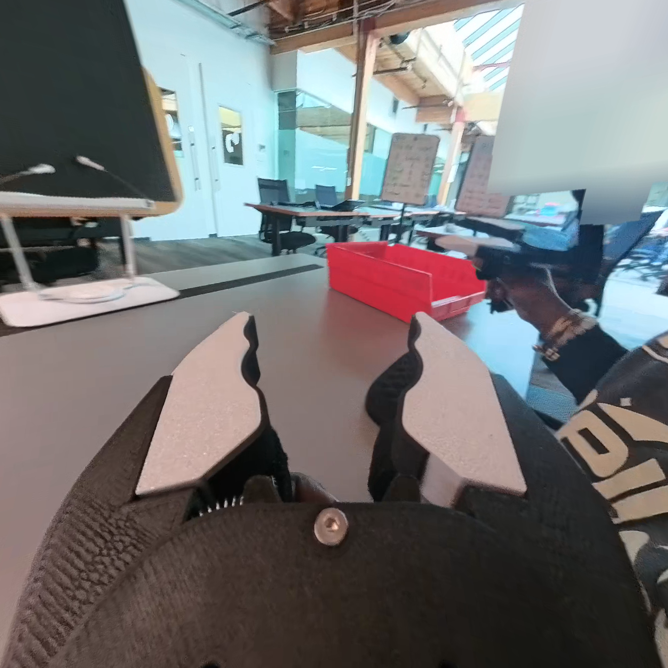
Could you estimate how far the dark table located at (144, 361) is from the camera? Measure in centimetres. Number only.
34.4
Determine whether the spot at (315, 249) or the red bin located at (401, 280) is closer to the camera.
red bin located at (401, 280)
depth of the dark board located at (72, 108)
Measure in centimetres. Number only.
40.2
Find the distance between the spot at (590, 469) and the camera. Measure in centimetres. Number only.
20.3
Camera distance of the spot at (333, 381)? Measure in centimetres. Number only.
34.3
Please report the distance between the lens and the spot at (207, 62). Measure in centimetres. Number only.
407.9
